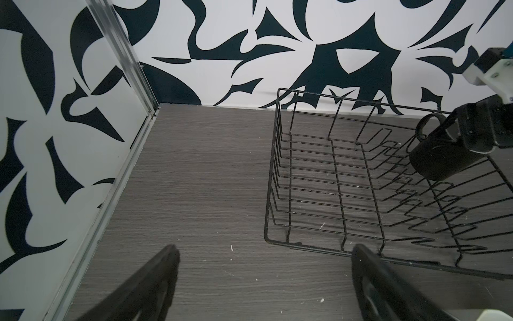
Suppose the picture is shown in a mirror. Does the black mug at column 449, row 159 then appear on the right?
no
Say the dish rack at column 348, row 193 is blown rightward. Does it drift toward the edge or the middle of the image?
the edge
